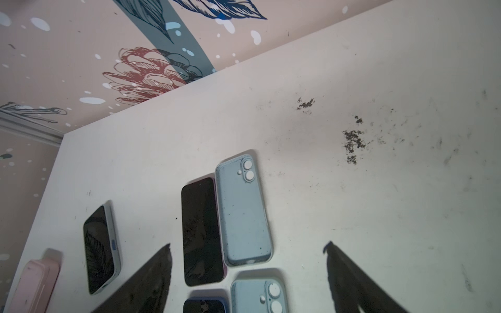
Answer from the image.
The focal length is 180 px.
Prompt: how far to strafe and how far to raise or lower to aim at the bare black phone at [204, 268]
(Unit: centimetres)
Response: left 6.8 cm and down 17.1 cm

Prompt: What's the lateral misalignment of the light blue phone case at [246, 237] relative to the jaws? (Unit: centimetres)
Response: left 0.6 cm

Prompt: Still short of the bare black phone at [204, 268] after the jaws advance 6 cm straight ahead? (yes/no)
Response: yes

Prompt: The light blue phone case at [246, 237]: how far in front of the fingers, along the direction the hand points? (Unit: centimetres)
Response: 11.8 cm

